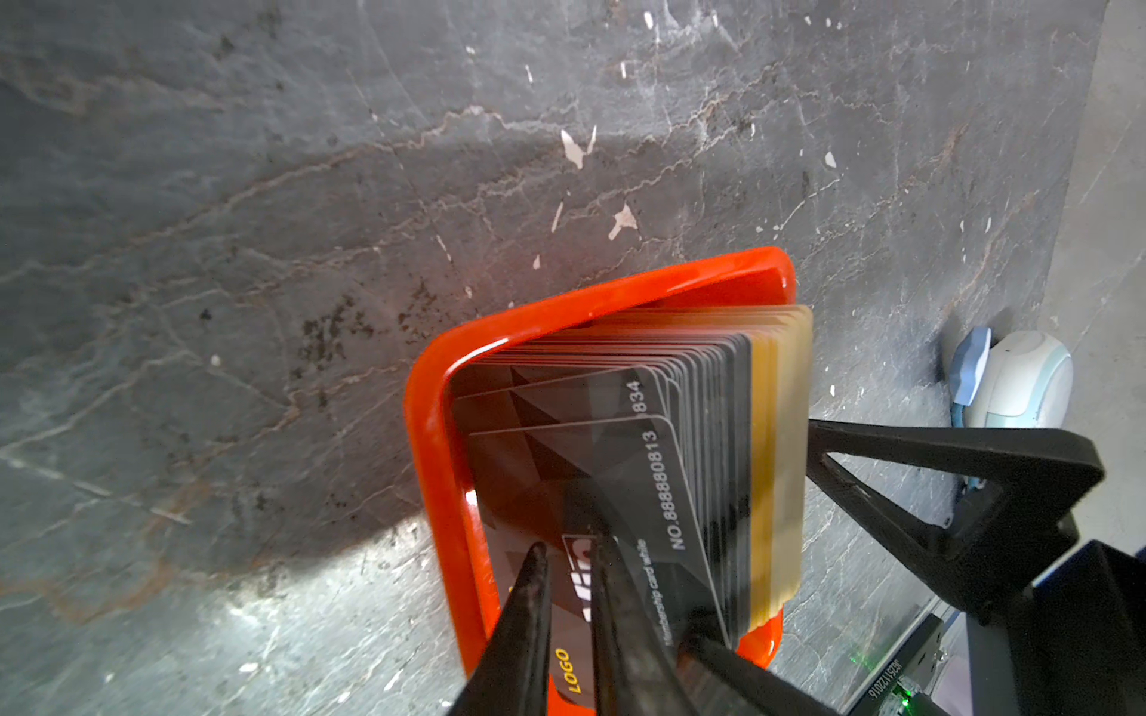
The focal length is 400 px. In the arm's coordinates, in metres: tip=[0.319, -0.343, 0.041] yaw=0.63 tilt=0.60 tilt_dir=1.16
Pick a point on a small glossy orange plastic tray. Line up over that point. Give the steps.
Small glossy orange plastic tray: at (749, 277)
Spot straight below the gripper: (569, 570)
Gap right in the picture ~ 0.050 m
Gap up in the picture ~ 0.064 m
Picture right, in the arm's axes = (cos(yaw), sin(yaw)) = (cos(0.63), sin(0.63)) = (0.808, 0.589)
Picture up, in the arm's axes = (-sin(yaw), cos(yaw)) = (-0.589, 0.808)
Move = gap right * picture right + gap up * picture up = 0.050 * (0.808, 0.589) + 0.064 * (-0.589, 0.808) = (0.003, 0.081) m
Goal = tip + move = (0.319, -0.343) + (0.003, 0.081) = (0.322, -0.262) m
Length of the move = sqrt(0.003**2 + 0.081**2) = 0.081 m
Lined up before the move (within 0.02 m)? 0.081 >= 0.02, so no
